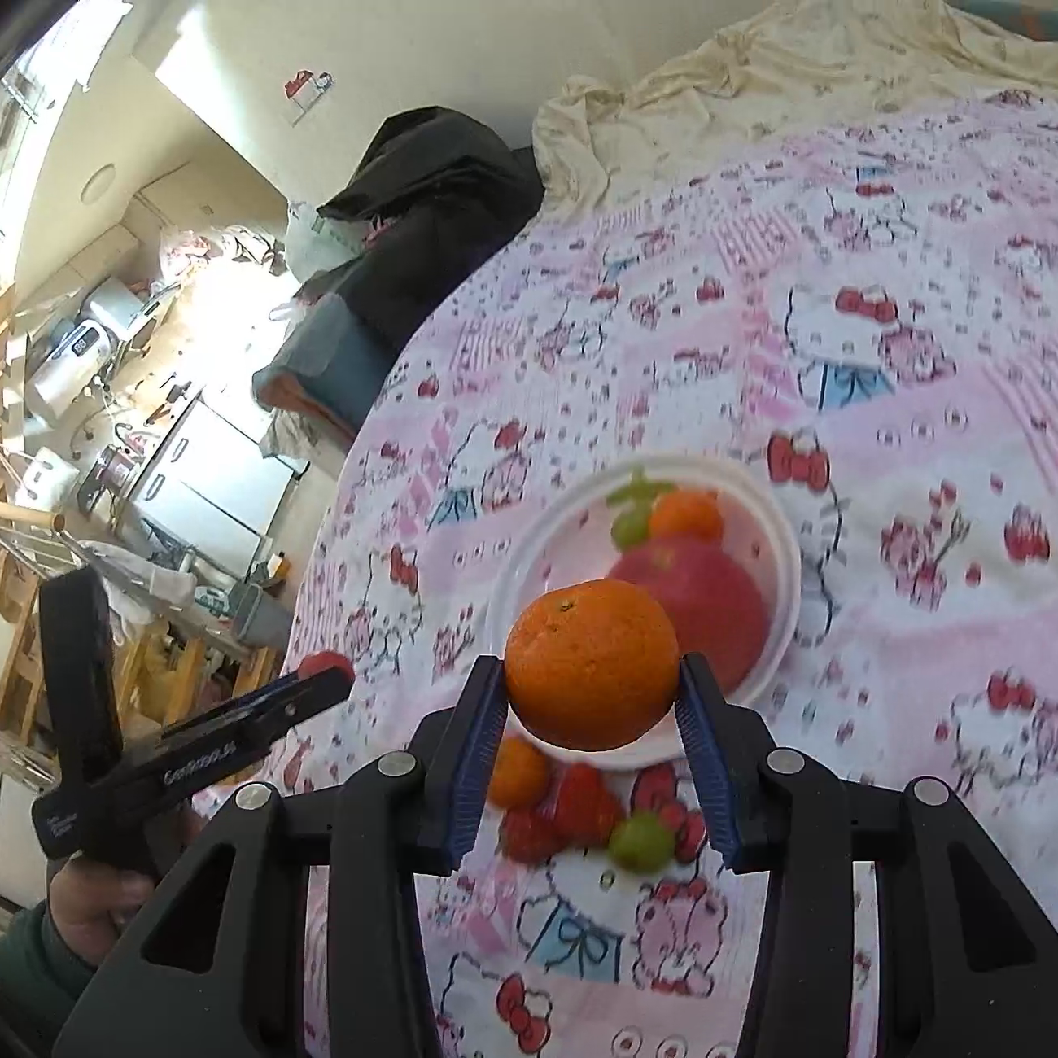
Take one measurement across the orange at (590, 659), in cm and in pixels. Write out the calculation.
Real span: about 4.1 cm
Edges: (572, 586), (612, 748)
Apparent span = sqrt((612 - 572)^2 + (748 - 586)^2) = 167 px
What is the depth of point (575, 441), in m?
0.401
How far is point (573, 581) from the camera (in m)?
0.340
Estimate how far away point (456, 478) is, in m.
0.456
